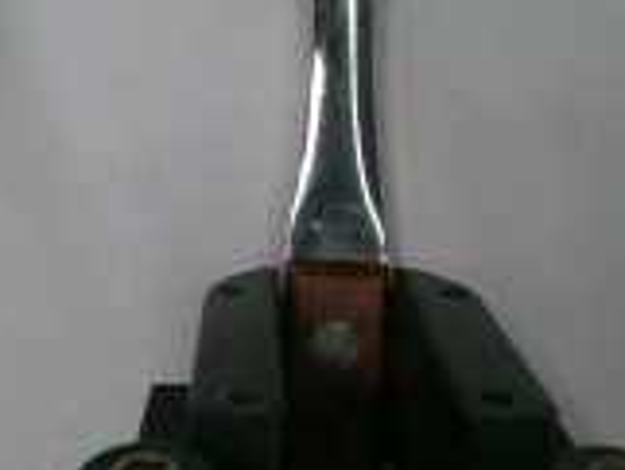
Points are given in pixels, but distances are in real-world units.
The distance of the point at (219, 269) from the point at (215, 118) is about 2.1 centimetres.
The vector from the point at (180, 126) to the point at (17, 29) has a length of 2.7 centimetres.
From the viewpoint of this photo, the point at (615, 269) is 11.4 centimetres away.
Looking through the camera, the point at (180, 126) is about 11.5 centimetres away.
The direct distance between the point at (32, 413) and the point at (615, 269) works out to 7.9 centimetres.
